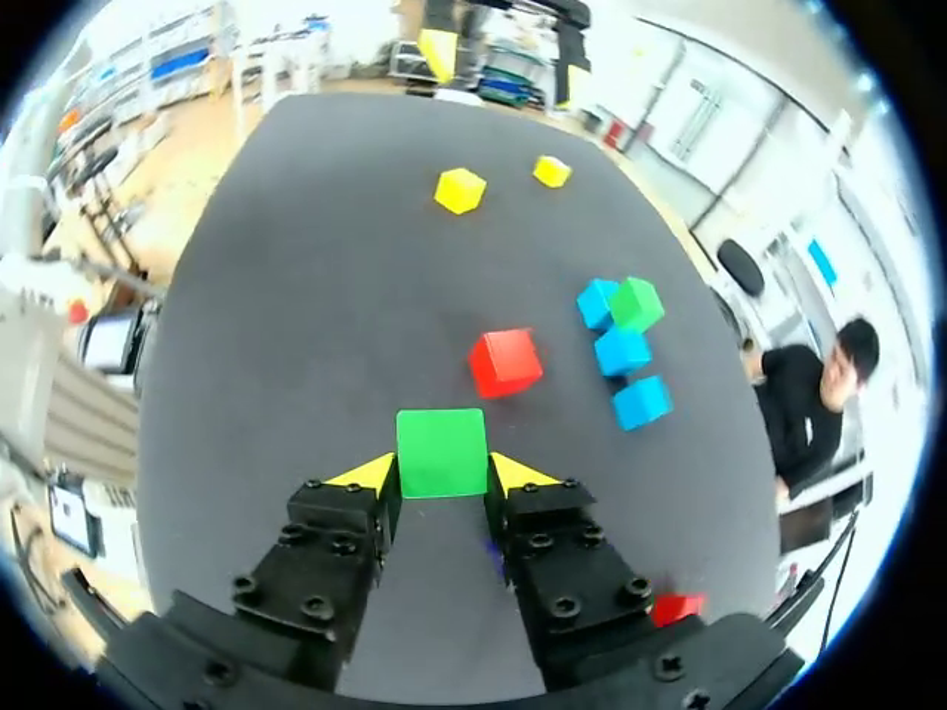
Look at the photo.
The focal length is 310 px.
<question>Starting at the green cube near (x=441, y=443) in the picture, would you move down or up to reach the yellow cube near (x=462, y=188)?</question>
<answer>up</answer>
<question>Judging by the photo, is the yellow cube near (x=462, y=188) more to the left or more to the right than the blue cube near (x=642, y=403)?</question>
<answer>left</answer>
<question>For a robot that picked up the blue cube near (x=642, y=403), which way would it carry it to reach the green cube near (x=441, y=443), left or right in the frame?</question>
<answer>left</answer>
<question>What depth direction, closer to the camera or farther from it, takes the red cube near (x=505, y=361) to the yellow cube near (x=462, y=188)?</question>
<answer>farther</answer>
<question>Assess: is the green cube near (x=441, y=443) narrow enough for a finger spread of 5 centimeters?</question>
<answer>yes</answer>
